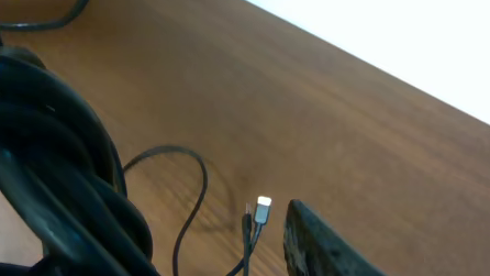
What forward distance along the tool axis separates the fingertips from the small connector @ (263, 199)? 0.308 metres from the fingertips.
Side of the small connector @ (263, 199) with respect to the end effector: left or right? Right for the small connector @ (263, 199).
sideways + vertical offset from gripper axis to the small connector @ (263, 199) The gripper should go 0.069 metres right and 0.265 metres down.
